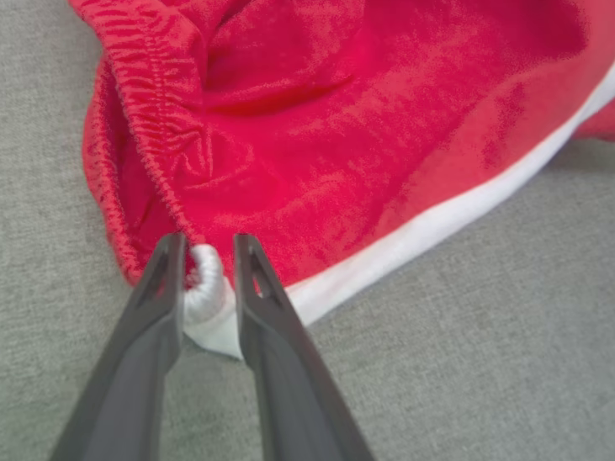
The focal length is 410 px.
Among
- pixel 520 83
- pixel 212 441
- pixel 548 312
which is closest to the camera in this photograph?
pixel 212 441

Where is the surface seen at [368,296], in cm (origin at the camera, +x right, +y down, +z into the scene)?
(1.9, 2.1, 14.2)

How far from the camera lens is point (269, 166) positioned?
13.6cm

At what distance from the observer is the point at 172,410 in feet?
0.361

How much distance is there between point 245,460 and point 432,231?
0.269 ft

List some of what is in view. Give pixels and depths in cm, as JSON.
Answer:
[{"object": "garment", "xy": [356, 78], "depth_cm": 14.4}]

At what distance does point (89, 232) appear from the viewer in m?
0.117

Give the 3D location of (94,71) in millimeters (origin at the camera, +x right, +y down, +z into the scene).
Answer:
(-78, -59, 139)

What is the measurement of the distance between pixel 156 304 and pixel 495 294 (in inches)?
4.89

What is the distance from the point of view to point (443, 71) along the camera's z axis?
14.4 centimetres

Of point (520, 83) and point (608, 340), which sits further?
point (608, 340)

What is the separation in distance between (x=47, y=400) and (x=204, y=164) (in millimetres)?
80

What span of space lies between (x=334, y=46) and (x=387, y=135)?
33 mm

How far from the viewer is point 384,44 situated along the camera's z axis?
14.5cm

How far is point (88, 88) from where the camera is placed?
0.136m

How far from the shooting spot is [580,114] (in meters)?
0.133

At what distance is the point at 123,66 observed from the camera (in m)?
0.109

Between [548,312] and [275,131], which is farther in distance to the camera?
[548,312]
